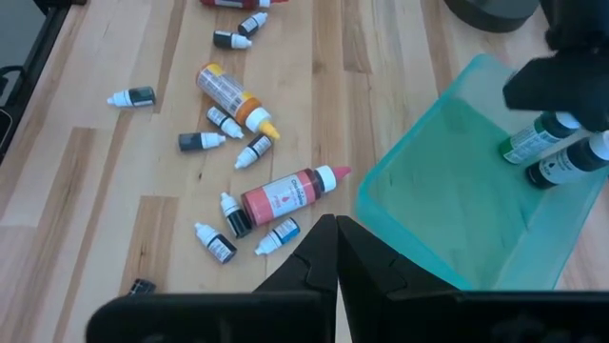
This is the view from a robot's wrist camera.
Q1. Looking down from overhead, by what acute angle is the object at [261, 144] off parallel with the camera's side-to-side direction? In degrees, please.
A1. 51

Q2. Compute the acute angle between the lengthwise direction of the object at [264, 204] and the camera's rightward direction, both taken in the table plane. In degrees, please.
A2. 26

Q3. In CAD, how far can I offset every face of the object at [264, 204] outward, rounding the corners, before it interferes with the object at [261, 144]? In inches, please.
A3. 1.5

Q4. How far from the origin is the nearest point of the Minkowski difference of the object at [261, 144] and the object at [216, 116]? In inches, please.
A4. 0.6

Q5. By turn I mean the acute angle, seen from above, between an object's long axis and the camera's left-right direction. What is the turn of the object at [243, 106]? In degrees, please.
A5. 41

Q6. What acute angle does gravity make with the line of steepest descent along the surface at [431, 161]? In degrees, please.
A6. 90

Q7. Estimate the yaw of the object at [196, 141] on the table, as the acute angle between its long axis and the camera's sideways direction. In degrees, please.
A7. 13

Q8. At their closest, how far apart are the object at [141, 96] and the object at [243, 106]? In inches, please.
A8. 1.9

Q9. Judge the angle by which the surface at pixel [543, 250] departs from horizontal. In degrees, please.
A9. 83

